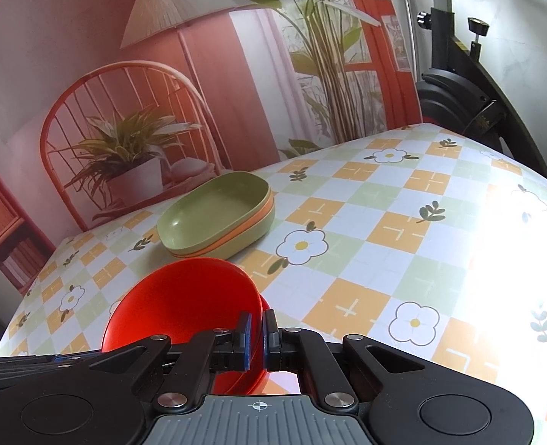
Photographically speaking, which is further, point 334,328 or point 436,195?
point 436,195

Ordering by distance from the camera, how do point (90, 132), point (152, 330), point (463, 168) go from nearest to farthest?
point (152, 330) < point (463, 168) < point (90, 132)

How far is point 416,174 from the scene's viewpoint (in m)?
0.367

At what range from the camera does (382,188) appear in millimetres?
361

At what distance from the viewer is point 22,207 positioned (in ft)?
1.743

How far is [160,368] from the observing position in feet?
0.243

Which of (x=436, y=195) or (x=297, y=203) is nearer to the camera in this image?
(x=436, y=195)

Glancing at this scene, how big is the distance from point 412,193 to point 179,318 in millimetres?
307

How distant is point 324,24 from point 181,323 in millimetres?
642

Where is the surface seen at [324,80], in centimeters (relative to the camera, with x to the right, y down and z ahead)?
(12.0, -32.8, 59.1)

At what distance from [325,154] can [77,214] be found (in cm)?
62.0

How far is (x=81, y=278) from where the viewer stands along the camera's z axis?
16.10 inches

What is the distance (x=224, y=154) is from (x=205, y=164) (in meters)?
0.050

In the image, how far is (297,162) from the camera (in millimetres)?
514

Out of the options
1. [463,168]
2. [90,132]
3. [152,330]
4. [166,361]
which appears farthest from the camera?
[90,132]

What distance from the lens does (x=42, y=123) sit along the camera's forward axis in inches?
17.84

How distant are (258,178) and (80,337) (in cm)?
31.9

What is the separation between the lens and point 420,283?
0.226m

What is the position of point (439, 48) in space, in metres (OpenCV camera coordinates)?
(0.449, -0.477, 0.557)

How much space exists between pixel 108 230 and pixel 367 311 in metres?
0.534

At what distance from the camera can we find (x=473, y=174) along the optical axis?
12.92 inches

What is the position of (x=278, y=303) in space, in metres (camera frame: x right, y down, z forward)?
(0.005, 0.075, 0.260)

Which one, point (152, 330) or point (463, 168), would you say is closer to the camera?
point (152, 330)
